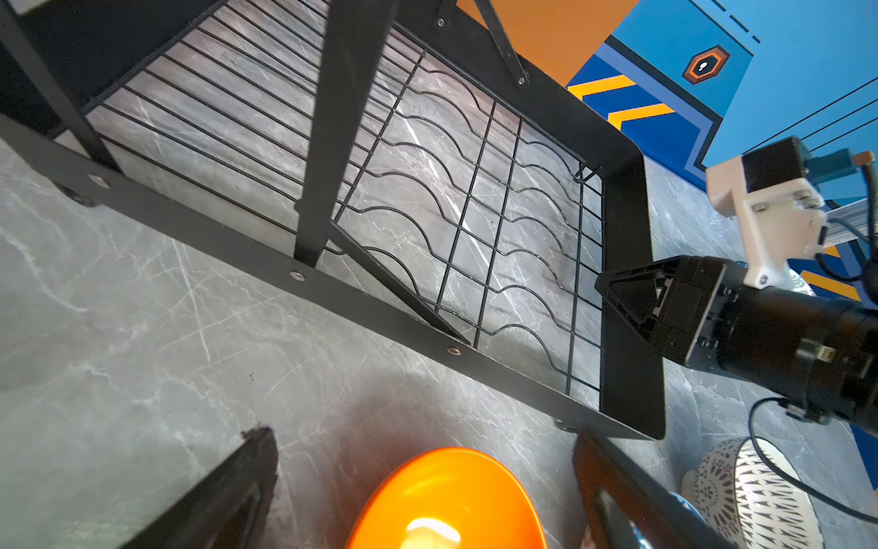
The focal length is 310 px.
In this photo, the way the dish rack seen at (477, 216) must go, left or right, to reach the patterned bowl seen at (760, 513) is right.
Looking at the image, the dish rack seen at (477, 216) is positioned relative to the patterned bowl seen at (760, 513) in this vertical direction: up.
